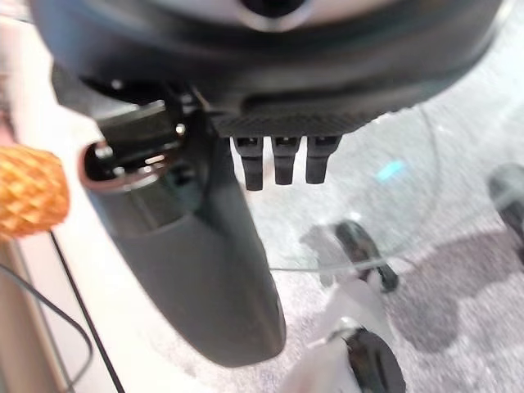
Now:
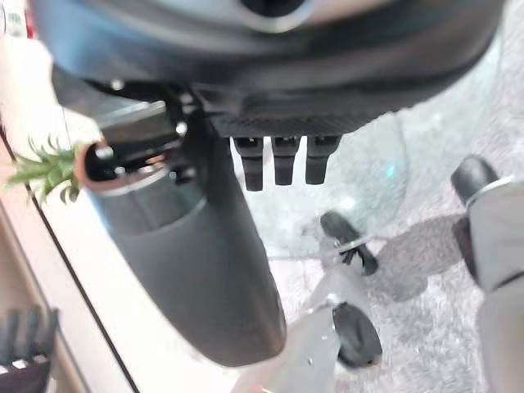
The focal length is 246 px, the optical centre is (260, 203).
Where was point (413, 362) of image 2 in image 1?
out of view
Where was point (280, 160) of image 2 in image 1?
on the gripper
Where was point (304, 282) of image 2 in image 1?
[313, 296]
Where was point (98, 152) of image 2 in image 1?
on the gripper
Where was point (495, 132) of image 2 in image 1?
out of view
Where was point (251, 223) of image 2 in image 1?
on the gripper
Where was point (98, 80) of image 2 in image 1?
on the gripper
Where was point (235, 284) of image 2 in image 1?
on the gripper
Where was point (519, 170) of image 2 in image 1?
out of view
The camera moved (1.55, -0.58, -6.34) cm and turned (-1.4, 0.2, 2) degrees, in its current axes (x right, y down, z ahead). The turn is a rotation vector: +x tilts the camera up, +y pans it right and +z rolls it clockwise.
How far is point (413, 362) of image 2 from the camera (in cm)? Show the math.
Same point in image 1: out of view, so can't triangulate
Depth by eye ≈ 59.5 cm
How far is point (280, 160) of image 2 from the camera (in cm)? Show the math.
Same point in image 1: it moves with the camera, so can't triangulate
Depth by eye ≈ 15.7 cm
